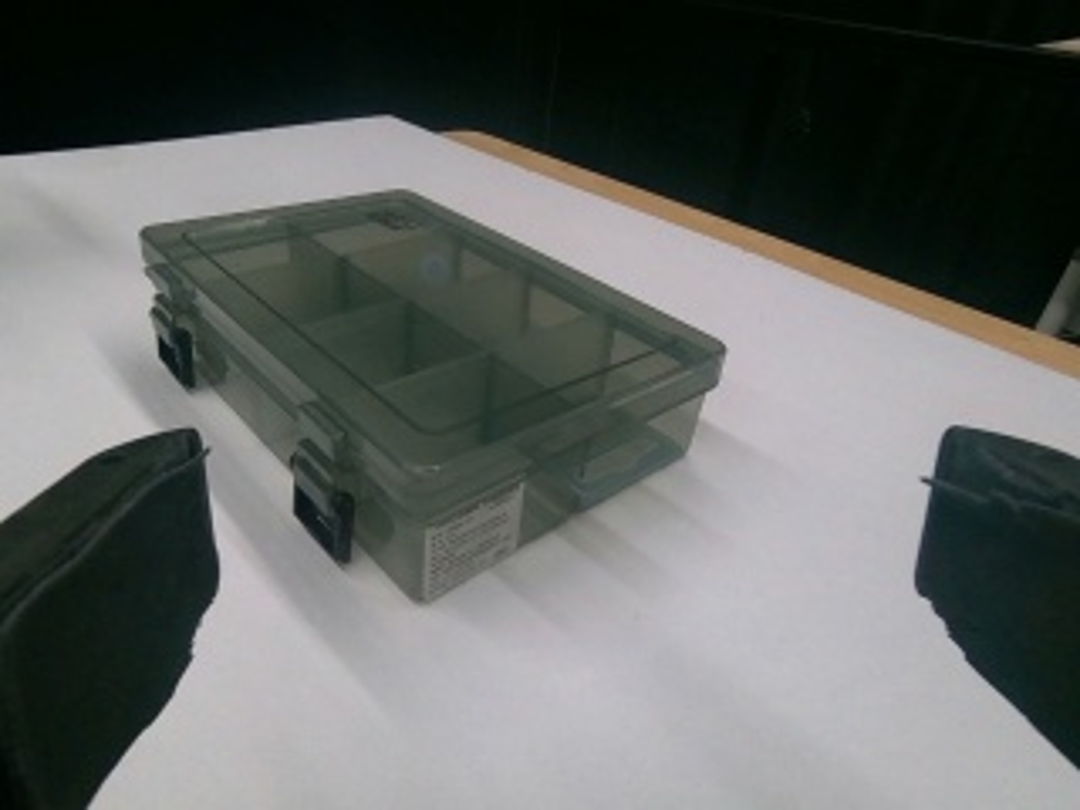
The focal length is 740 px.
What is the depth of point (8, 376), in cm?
28.8
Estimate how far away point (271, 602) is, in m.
0.204
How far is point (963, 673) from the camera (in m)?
0.203
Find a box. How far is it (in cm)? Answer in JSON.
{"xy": [467, 389], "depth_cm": 23.2}
